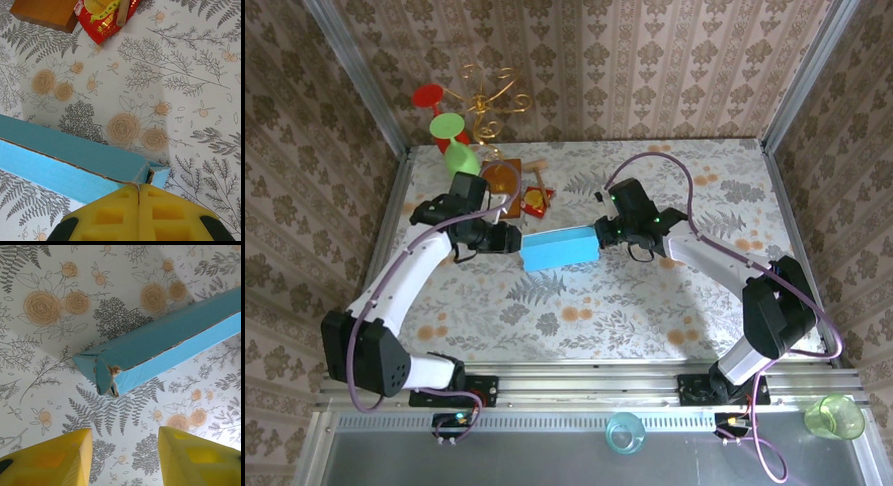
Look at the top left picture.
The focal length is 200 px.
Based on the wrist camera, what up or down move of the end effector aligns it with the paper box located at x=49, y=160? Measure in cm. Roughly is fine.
Jog 1 centimetre up.
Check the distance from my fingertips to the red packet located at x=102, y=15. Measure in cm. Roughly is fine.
25 centimetres.
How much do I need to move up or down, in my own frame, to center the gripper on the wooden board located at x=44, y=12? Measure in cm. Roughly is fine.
A correction of 10 centimetres up.
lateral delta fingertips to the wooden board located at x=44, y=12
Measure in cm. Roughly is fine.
I'd say 14 centimetres left.
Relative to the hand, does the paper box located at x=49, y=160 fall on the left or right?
Pretty sure it's left.
